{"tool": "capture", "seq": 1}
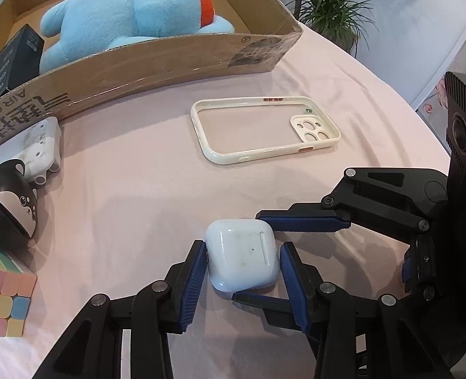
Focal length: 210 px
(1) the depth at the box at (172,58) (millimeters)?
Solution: 159
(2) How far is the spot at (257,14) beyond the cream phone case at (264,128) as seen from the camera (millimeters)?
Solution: 48
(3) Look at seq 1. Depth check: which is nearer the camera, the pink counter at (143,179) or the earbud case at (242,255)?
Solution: earbud case
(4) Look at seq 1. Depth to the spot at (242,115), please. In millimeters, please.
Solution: 201
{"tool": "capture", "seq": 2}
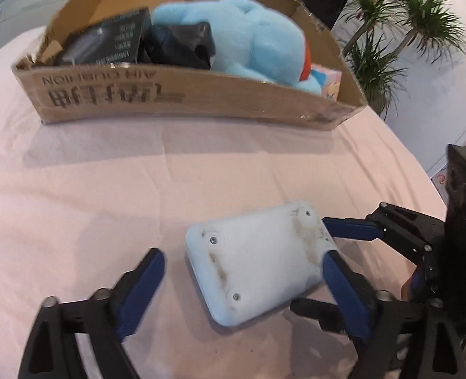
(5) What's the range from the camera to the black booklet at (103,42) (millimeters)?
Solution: 129
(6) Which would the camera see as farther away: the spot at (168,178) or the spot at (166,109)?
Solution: spot at (166,109)
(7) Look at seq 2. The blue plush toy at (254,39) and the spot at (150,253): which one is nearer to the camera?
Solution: spot at (150,253)
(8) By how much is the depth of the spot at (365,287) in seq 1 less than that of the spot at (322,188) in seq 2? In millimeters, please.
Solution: 88
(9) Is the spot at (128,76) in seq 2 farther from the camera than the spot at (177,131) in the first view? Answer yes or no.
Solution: No
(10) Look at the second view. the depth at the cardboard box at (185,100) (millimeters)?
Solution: 185
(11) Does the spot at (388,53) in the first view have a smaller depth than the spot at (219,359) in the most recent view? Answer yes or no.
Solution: No
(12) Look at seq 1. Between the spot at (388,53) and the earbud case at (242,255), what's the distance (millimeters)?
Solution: 1801
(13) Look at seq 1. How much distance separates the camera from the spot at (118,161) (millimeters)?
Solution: 149
